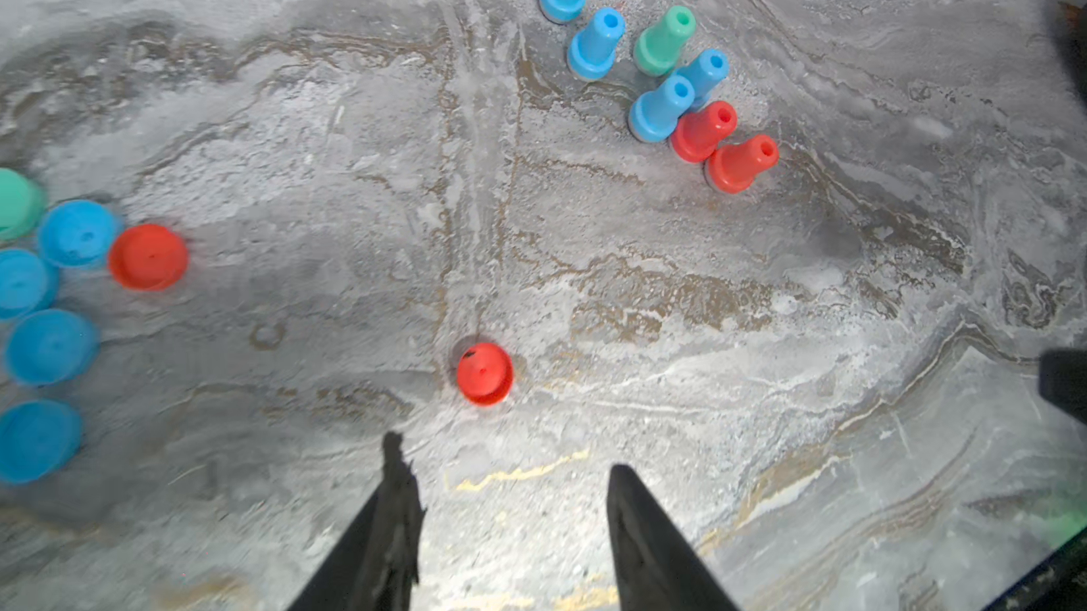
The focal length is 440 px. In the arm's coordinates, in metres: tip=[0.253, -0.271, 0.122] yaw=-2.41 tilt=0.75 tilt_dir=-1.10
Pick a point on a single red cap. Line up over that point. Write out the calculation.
Single red cap: pixel (485, 373)
Going straight down, the gripper lands at: (455, 424)
Gap right in the image ≈ 0.012 m
Gap up in the image ≈ 0.021 m
Image right, in the arm's axes = (cos(yaw), sin(yaw)) = (cos(-2.41), sin(-2.41)) = (-0.744, -0.668)
Image up, in the arm's axes = (-sin(yaw), cos(yaw)) = (0.668, -0.744)
Move = gap right * image right + gap up * image up = 0.012 * (-0.744, -0.668) + 0.021 * (0.668, -0.744) = (0.005, -0.024) m
Target = tip + move = (0.253, -0.271) + (0.005, -0.024) = (0.258, -0.295) m
Length of the move = sqrt(0.005^2 + (-0.024)^2) = 0.025 m
Lined up before moving (within 0.02 m)? 0.025 >= 0.02, so no
